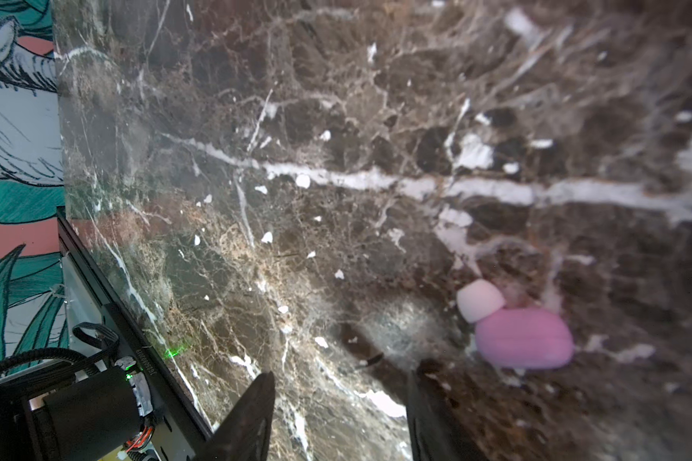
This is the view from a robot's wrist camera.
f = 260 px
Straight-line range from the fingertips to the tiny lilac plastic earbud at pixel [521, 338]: 6.2 cm.
